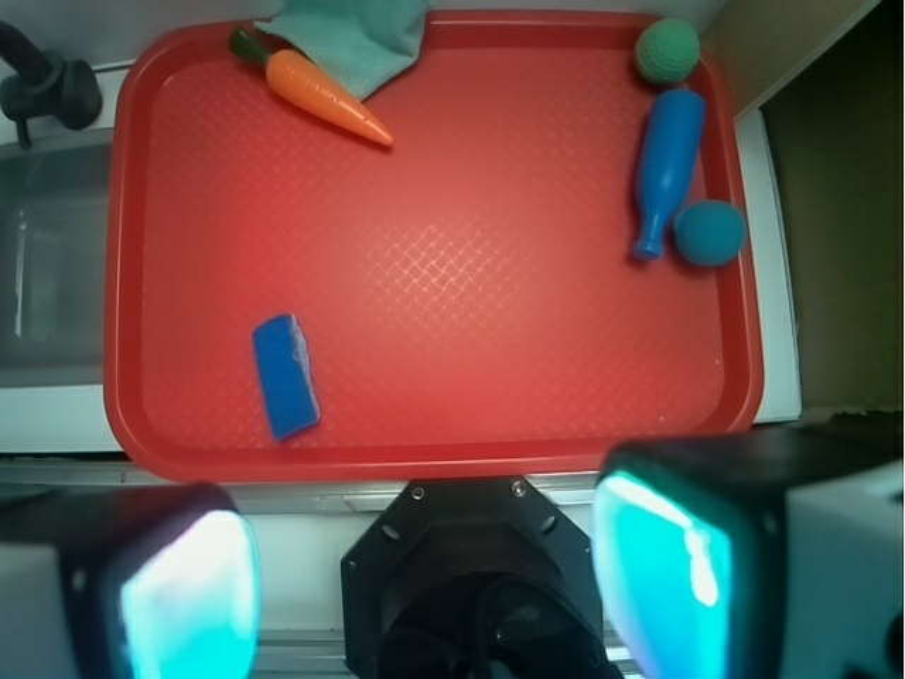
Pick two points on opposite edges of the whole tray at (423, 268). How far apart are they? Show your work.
Actual size ~ 33.1 cm
Opposite edges: (107, 261), (634, 236)
Size in the image = sqrt((634 - 107)**2 + (261 - 236)**2) = 528 px
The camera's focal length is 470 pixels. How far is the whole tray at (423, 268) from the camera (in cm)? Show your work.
Depth = focal length * actual size / size in the image = 470 * 33.1 / 528 = 29.5 cm
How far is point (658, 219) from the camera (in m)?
0.280
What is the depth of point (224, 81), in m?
0.300
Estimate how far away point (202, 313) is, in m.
0.285
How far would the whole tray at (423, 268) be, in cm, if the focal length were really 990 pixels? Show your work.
Depth = focal length * actual size / size in the image = 990 * 33.1 / 528 = 62.1 cm
